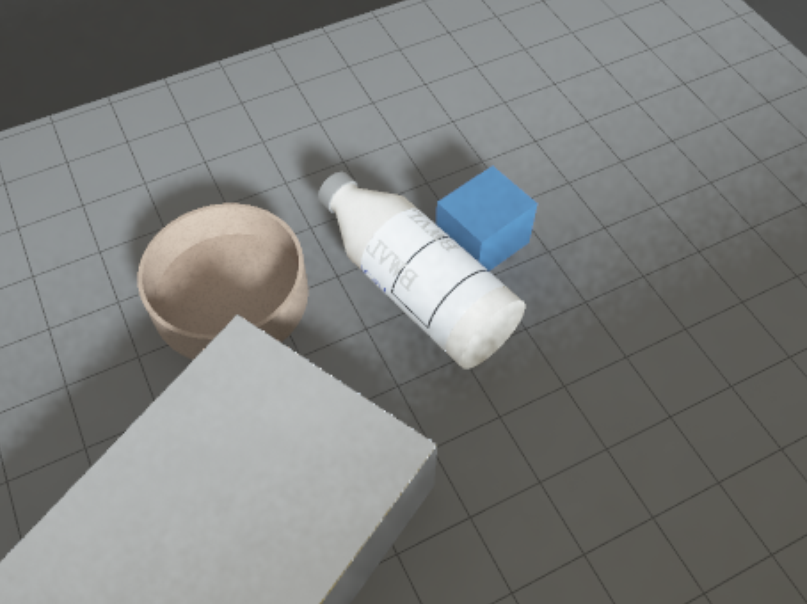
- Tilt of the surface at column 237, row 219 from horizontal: 90 degrees
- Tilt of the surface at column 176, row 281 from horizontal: 0 degrees
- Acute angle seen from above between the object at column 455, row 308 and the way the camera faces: 41 degrees
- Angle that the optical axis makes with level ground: 57 degrees
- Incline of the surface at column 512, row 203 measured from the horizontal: 0 degrees
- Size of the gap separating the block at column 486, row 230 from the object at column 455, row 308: 0.8 centimeters
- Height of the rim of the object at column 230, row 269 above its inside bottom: 3.3 centimeters
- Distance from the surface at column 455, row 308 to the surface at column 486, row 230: 7.7 centimeters
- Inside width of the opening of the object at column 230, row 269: 11.2 centimeters
